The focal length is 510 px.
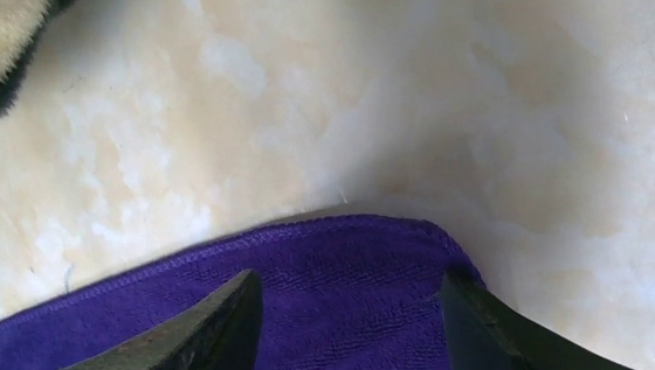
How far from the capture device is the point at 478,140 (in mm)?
136

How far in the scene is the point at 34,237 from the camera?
9.08 inches

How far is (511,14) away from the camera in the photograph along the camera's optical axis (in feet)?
0.413

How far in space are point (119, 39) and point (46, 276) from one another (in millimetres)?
118

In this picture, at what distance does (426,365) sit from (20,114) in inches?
7.34

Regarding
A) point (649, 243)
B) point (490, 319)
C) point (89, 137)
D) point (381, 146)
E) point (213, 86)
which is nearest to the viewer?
point (490, 319)

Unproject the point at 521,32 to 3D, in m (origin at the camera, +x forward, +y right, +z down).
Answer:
(0.126, 0.049, -0.039)

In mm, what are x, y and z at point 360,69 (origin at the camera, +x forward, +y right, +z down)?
(147, 10, -33)

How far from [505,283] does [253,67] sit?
0.101 metres

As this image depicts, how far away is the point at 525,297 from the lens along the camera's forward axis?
14.1cm

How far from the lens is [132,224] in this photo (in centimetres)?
20.2

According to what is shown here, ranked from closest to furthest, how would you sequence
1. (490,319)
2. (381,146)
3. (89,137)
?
(490,319)
(381,146)
(89,137)

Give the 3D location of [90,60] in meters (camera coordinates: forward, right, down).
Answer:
(0.191, -0.085, -0.045)

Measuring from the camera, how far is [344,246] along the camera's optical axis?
0.161 metres

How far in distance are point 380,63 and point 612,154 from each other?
66 mm

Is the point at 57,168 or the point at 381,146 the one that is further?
the point at 57,168

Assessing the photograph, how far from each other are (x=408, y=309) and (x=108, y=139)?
12.8cm

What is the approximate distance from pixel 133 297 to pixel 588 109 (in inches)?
7.13

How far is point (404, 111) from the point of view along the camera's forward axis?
14.4 cm

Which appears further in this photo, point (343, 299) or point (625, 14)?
point (343, 299)

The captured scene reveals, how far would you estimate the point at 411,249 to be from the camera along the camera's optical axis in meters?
0.152

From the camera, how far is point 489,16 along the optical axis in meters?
0.128

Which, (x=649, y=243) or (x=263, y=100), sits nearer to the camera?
(x=649, y=243)
